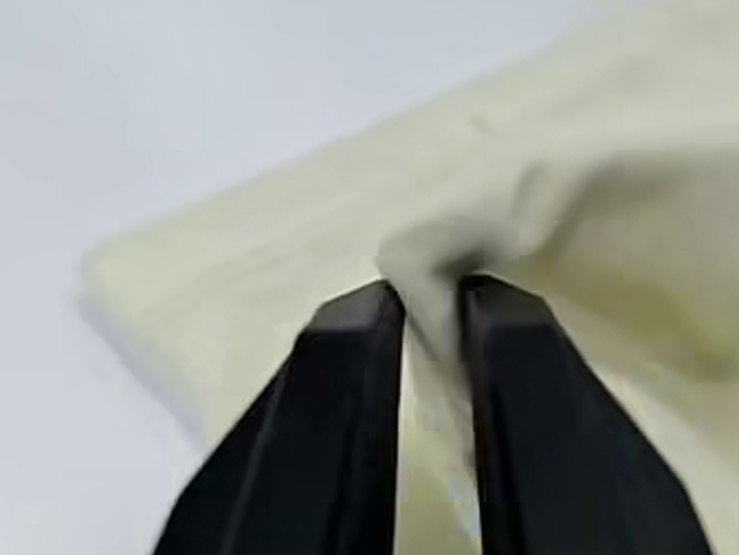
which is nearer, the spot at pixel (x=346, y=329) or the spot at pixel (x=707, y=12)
Should be the spot at pixel (x=346, y=329).
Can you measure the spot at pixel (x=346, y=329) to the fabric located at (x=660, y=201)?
Roughly 5.6 cm in a straight line.
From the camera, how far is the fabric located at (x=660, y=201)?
Around 9.9 cm.
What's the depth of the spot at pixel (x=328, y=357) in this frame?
7.4 cm.
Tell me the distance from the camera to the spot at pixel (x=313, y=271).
The depth is 14.3 cm.
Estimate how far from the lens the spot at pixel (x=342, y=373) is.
That's 7.2 cm.
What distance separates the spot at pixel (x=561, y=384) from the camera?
6.6 cm from the camera.
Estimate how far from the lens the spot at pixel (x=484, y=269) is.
Depth: 9.6 cm.
